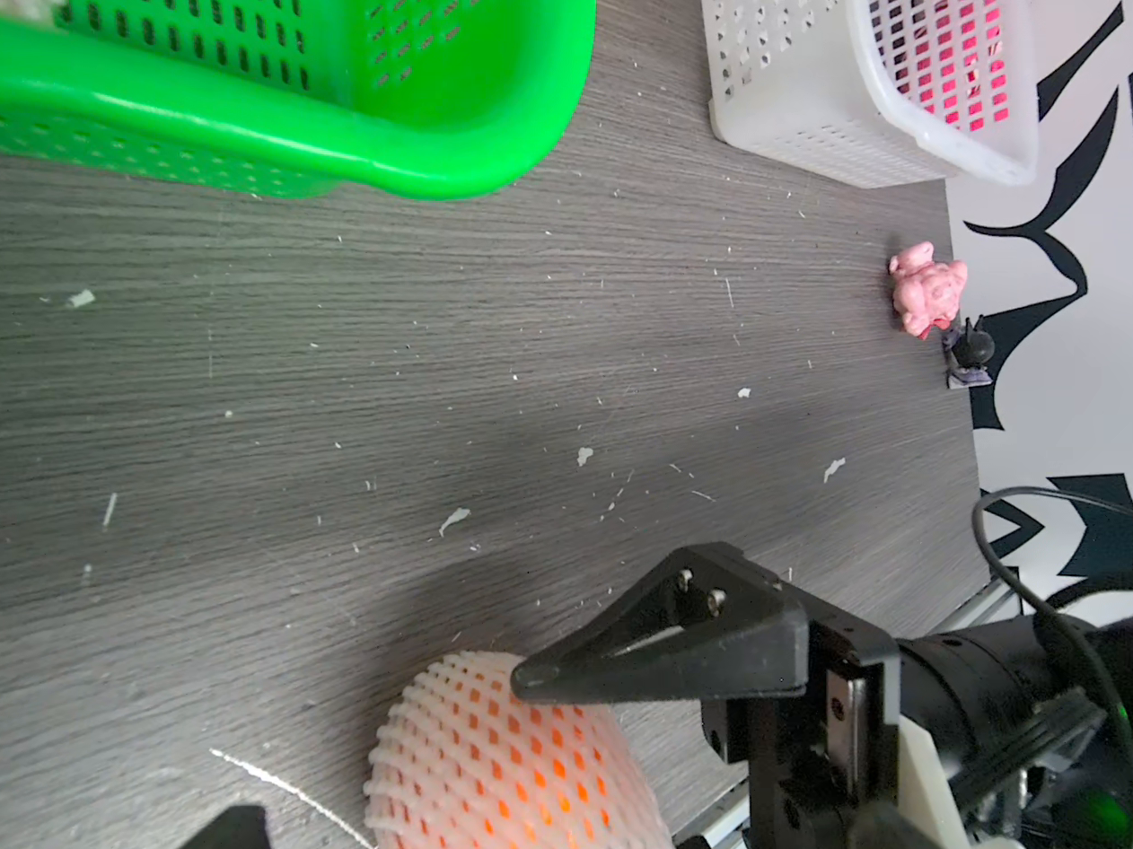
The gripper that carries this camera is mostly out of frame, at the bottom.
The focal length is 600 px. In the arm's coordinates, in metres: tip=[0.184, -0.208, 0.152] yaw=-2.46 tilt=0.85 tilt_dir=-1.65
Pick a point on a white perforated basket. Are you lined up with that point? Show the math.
White perforated basket: pixel (873, 83)
Going straight down, the gripper lands at: (294, 698)
Gap right in the picture ≈ 0.202 m
Gap up in the picture ≈ 0.238 m
Picture right, in the arm's axes = (cos(yaw), sin(yaw)) = (cos(-2.46), sin(-2.46)) = (-0.777, -0.630)
Picture up, in the arm's axes = (-sin(yaw), cos(yaw)) = (0.630, -0.777)
Move = gap right · picture right + gap up · picture up = 0.202 · (-0.777, -0.630) + 0.238 · (0.630, -0.777) = (-0.007, -0.312) m
New position = tip + move = (0.184, -0.208) + (-0.007, -0.312) = (0.177, -0.520) m
Distance to move = √((-0.007)² + (-0.312)²) = 0.312 m
Lined up (within 0.02 m)? 0.312 ≥ 0.02, so no
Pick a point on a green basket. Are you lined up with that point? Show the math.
Green basket: pixel (280, 93)
Going straight down, the gripper lands at: (294, 698)
Gap right in the picture ≈ -0.035 m
Gap up in the picture ≈ 0.125 m
Picture right, in the arm's axes = (cos(yaw), sin(yaw)) = (cos(-2.46), sin(-2.46)) = (-0.777, -0.630)
Picture up, in the arm's axes = (-sin(yaw), cos(yaw)) = (0.630, -0.777)
Move = gap right · picture right + gap up · picture up = -0.035 · (-0.777, -0.630) + 0.125 · (0.630, -0.777) = (0.106, -0.075) m
New position = tip + move = (0.184, -0.208) + (0.106, -0.075) = (0.290, -0.283) m
Distance to move = √(0.106² + (-0.075)²) = 0.130 m
Lined up (within 0.02 m)? 0.130 ≥ 0.02, so no
